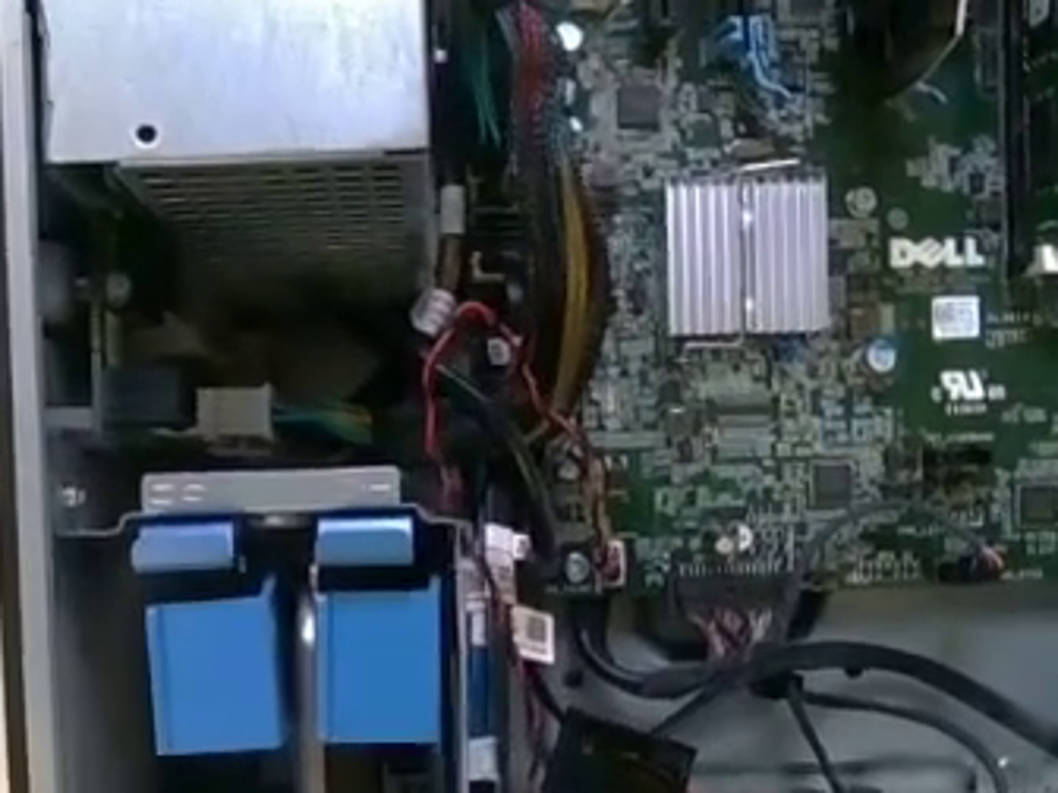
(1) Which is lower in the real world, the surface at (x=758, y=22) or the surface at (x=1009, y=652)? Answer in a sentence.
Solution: It's the surface at (x=1009, y=652).
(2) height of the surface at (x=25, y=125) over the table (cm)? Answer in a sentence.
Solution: Its height is 16.7 cm.
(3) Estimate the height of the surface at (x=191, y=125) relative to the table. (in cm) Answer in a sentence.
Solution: It's 16.3 cm up.
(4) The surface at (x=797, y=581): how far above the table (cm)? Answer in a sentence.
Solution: It's 2.3 cm up.
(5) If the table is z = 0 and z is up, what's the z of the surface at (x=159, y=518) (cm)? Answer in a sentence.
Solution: It's 15.3 cm up.
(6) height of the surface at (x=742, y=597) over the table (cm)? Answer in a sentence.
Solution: It's 1.9 cm up.
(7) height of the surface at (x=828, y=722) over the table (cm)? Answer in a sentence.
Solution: Its height is 0.0 cm.
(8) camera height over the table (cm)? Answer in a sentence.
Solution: It's 36.7 cm up.
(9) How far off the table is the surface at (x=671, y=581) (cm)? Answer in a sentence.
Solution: It's 1.9 cm up.
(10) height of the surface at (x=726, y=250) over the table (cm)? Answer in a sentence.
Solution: It's 2.2 cm up.
